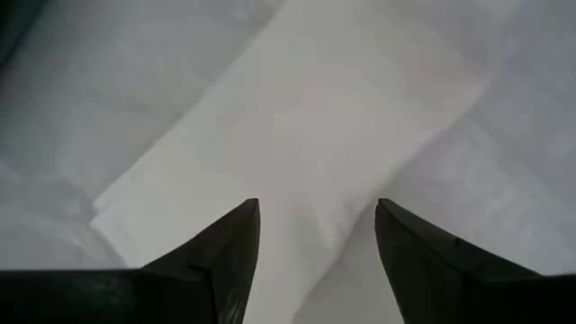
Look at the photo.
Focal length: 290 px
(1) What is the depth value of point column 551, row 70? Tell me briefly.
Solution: Point column 551, row 70 sits about 169mm away.
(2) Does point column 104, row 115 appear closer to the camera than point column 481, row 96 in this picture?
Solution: no
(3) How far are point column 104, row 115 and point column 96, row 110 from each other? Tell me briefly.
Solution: My estimate is 9mm.
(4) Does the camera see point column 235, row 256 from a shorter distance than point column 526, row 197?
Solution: yes
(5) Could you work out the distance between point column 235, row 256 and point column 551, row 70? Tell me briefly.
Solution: Roughly 206mm in a straight line.
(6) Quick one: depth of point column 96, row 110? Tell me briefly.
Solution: I'd estimate 235mm.
